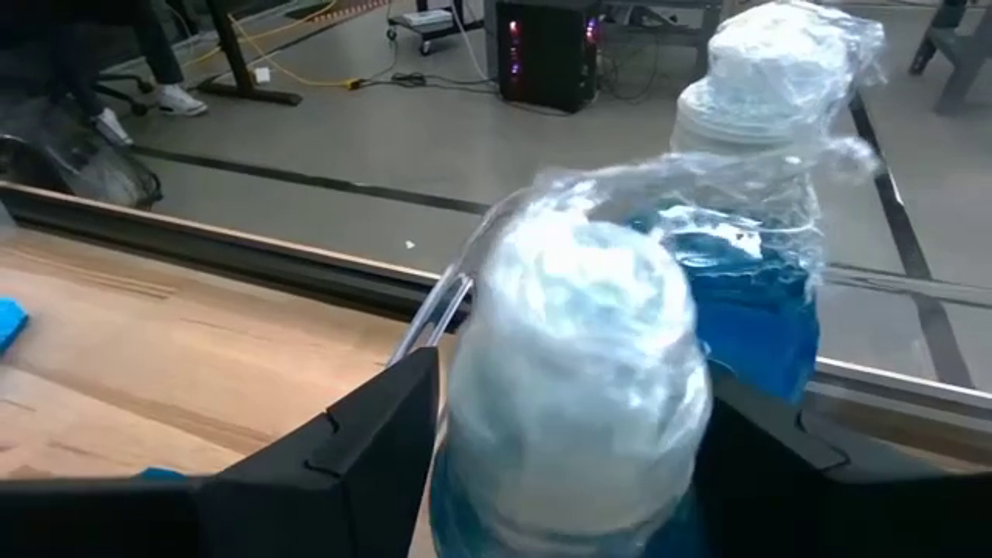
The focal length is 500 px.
remaining stroke from the fingertips to the blue sponge at (16, 318): 163 millimetres
the blue sponge at (16, 318) side relative to gripper (left/right): left
